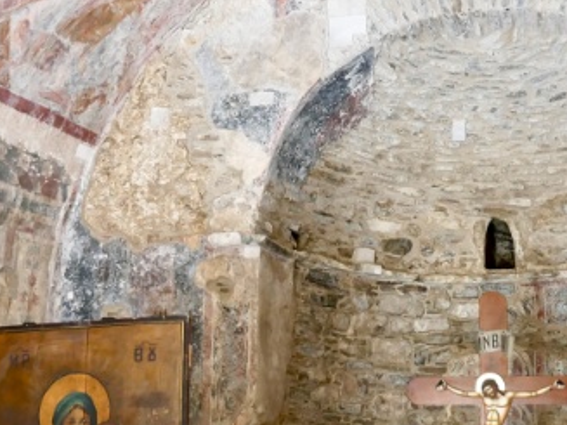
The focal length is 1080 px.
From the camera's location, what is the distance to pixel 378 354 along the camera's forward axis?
24.1 ft

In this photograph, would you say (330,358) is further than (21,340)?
Yes

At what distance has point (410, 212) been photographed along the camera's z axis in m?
7.51

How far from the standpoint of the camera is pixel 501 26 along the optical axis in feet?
21.7

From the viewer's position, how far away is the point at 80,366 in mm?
4568

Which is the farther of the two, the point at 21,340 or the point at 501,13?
the point at 501,13

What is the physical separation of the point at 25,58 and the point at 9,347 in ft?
6.50

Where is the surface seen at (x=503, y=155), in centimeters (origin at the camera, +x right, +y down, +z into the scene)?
(153, -40, 741)

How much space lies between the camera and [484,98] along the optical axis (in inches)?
286

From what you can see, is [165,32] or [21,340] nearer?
[21,340]

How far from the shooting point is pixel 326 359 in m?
7.20

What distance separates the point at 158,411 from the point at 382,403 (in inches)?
125

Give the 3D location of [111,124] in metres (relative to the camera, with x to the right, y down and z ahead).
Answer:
(-1.06, -0.55, 6.96)

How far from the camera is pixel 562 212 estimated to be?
7305 millimetres

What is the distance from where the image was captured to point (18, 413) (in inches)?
182

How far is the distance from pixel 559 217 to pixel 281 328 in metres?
2.10

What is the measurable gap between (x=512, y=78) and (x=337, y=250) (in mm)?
1648

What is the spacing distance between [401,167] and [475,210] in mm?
615

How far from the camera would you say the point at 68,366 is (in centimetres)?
459

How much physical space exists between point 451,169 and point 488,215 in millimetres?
418

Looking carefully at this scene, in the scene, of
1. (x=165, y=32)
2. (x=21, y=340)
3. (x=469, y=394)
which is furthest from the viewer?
(x=165, y=32)

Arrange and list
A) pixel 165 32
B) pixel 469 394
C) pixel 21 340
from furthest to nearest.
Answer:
pixel 165 32, pixel 469 394, pixel 21 340

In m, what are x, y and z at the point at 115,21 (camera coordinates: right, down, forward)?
(-0.96, -1.11, 6.47)
